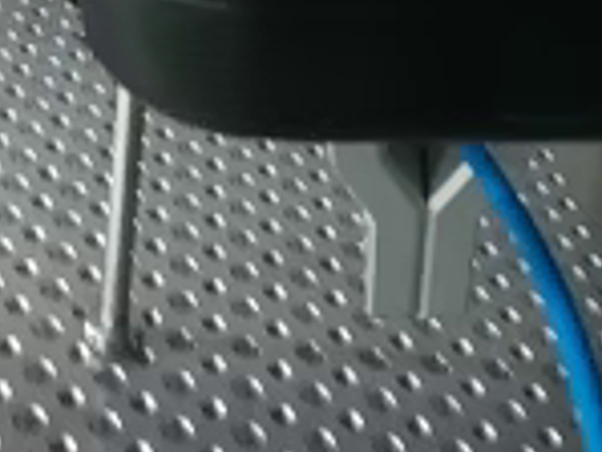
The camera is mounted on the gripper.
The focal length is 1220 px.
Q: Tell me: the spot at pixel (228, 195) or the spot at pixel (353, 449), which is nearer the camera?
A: The spot at pixel (353, 449) is the nearer one.
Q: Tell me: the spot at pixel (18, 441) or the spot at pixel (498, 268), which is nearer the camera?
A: The spot at pixel (18, 441) is the nearer one.
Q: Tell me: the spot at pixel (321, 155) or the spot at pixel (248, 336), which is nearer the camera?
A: The spot at pixel (248, 336) is the nearer one.
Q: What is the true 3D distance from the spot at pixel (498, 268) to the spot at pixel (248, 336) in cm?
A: Looks like 10.5 cm.
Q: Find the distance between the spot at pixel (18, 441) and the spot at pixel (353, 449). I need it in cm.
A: approx 9.2 cm
